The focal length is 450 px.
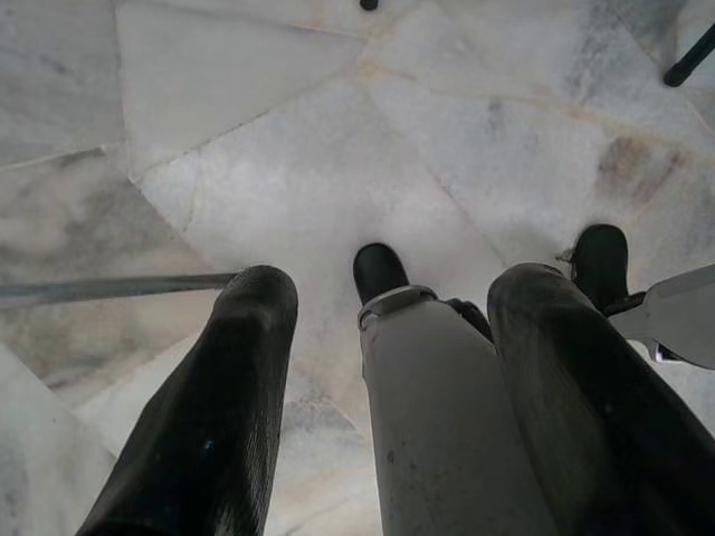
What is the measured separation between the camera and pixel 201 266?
620 mm

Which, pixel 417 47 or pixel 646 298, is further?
pixel 417 47

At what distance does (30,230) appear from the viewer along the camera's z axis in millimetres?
618

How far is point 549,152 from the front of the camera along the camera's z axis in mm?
599

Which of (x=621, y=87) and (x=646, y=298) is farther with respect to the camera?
(x=621, y=87)

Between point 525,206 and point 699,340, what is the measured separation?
0.271 meters

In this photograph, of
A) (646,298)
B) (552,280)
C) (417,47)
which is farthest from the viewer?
(417,47)

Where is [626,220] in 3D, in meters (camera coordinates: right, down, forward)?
(0.366, -0.061, 0.607)

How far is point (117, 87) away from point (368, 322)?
1.508 ft

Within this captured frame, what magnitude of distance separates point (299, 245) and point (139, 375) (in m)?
0.297

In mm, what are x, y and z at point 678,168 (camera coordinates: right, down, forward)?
(432, -130, 599)

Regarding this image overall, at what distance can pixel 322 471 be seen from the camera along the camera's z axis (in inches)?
25.62

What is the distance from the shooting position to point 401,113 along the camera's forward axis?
1.953 ft

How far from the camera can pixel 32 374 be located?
641 mm

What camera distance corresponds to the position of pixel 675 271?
0.613 metres

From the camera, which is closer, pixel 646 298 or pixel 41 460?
pixel 646 298

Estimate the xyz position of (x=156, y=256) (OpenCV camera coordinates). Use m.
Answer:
(-0.276, -0.012, 0.617)

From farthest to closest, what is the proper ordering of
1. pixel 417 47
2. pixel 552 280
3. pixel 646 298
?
1. pixel 417 47
2. pixel 646 298
3. pixel 552 280

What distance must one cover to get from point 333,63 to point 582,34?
327 millimetres

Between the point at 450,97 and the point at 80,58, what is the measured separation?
0.489m

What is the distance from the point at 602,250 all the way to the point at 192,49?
0.611 m

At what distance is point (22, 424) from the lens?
0.653 meters

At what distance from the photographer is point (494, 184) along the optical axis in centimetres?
60.5
